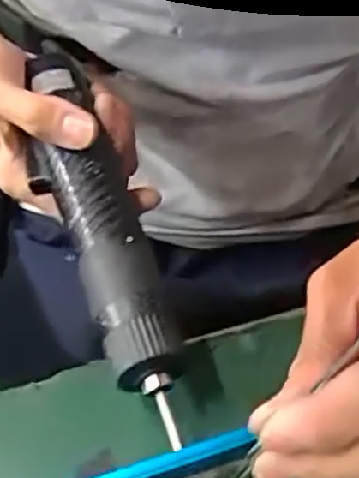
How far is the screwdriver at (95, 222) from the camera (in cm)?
30.4
